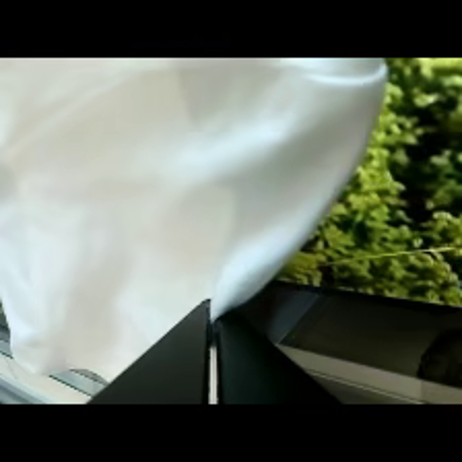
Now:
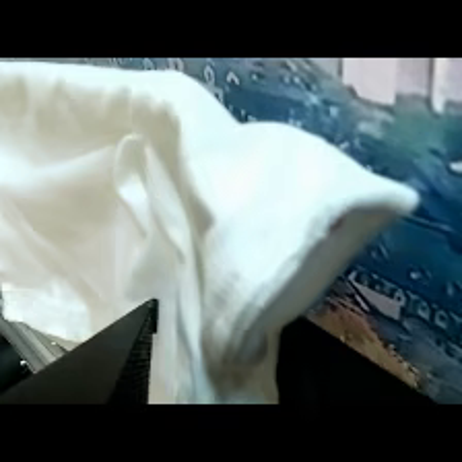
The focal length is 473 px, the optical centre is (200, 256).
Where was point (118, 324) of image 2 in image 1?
on the gripper
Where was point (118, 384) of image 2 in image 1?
on the gripper
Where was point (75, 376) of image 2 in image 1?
on the gripper
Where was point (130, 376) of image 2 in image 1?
on the gripper
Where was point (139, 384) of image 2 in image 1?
on the gripper
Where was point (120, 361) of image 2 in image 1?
on the gripper
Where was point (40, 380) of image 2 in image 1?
on the gripper
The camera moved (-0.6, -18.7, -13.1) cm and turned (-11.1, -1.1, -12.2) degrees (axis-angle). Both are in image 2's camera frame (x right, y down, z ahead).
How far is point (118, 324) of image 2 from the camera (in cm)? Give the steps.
In image 1: it moves with the camera, so can't triangulate
Estimated depth ≈ 14.1 cm
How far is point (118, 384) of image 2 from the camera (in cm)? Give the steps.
In image 1: it moves with the camera, so can't triangulate
Estimated depth ≈ 12.0 cm
